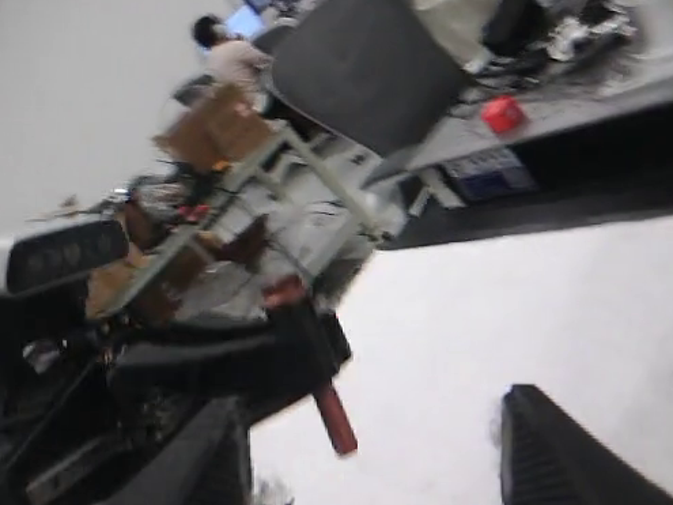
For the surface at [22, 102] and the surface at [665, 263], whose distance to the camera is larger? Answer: the surface at [22, 102]
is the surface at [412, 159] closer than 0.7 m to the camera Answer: no
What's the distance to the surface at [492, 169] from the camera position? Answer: 0.772 m
